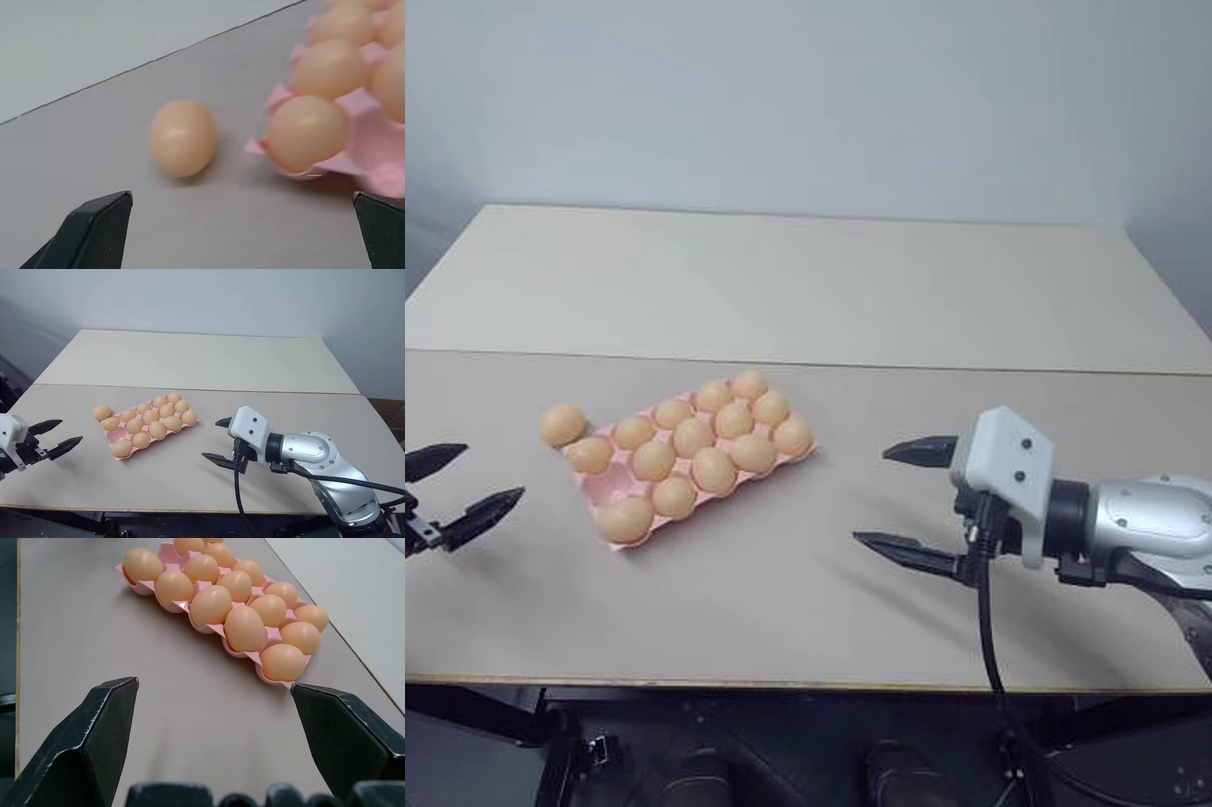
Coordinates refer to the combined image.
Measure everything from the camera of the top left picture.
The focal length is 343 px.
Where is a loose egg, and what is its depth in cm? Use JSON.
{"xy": [183, 137], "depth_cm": 17.3}
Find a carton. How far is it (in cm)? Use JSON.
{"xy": [393, 159], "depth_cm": 16.2}
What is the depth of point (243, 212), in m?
0.167
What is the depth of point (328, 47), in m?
0.177
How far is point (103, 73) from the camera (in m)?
0.283
